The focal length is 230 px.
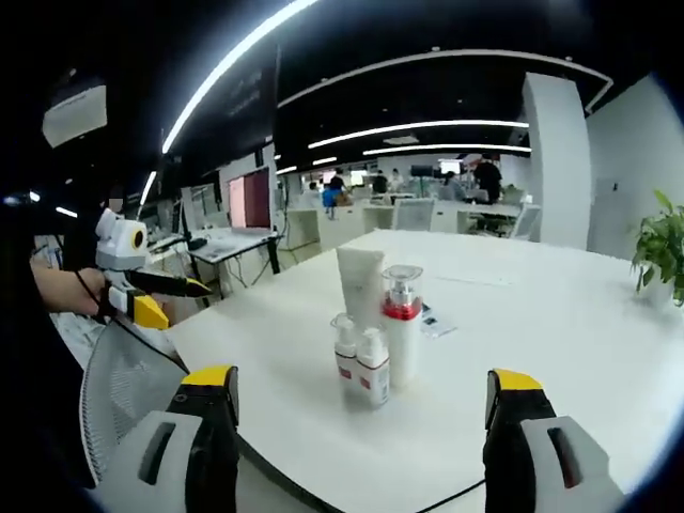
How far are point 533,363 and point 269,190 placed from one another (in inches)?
32.50

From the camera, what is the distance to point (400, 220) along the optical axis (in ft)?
6.19

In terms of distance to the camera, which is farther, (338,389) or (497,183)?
(497,183)

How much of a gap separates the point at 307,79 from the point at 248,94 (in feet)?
9.27

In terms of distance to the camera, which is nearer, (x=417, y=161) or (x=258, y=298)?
(x=258, y=298)

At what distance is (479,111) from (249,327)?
5023mm

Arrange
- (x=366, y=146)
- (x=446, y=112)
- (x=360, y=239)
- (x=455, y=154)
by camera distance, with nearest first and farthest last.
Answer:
1. (x=360, y=239)
2. (x=446, y=112)
3. (x=455, y=154)
4. (x=366, y=146)

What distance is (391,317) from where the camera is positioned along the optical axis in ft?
0.78

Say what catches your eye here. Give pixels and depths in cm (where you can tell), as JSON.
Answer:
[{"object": "tall white tube", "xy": [357, 282], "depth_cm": 25.4}, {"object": "red collar", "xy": [401, 311], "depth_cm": 23.2}, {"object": "potted plant", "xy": [663, 251]}]

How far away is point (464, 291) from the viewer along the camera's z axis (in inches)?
20.35

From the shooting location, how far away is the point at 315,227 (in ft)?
12.50

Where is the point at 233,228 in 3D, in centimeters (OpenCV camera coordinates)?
(-54.4, -16.8, 88.8)

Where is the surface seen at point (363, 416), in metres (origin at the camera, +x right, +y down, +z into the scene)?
(0.010, 0.186, 0.234)

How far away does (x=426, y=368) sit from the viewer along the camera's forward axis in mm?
302

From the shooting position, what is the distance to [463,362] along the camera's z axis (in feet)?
0.98

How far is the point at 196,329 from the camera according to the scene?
0.43 m

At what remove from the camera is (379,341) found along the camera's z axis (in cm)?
21.6

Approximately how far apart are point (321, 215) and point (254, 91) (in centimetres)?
267.9
